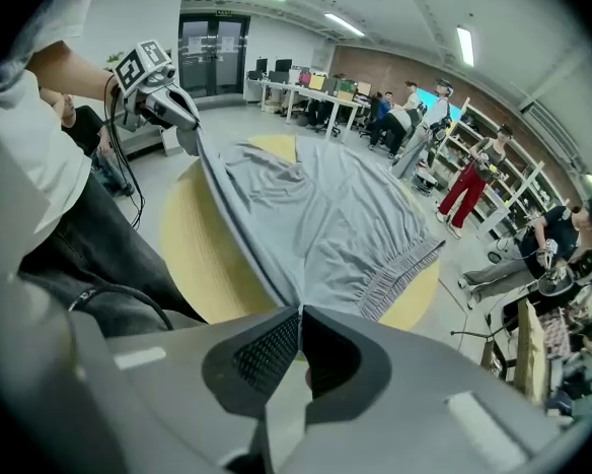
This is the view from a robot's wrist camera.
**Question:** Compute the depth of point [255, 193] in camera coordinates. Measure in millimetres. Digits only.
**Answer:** 277

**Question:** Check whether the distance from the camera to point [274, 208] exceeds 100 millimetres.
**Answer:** yes

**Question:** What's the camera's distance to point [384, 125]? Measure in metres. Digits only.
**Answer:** 2.505

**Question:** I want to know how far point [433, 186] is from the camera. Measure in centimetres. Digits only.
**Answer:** 193.8

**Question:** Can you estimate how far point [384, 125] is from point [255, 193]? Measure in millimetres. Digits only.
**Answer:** 3723

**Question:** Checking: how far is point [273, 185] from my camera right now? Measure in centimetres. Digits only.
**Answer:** 29.4

